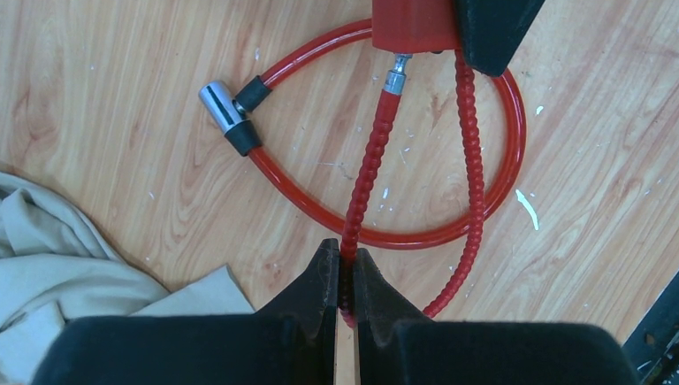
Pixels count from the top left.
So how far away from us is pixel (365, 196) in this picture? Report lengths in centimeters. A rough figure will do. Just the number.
11

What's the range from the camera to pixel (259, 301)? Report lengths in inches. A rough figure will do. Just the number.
14

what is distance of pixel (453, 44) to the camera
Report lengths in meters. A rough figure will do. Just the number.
0.09

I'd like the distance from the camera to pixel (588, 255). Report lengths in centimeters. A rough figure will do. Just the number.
27

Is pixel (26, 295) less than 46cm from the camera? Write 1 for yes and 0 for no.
1

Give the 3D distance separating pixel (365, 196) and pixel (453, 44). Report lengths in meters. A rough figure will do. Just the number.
0.05

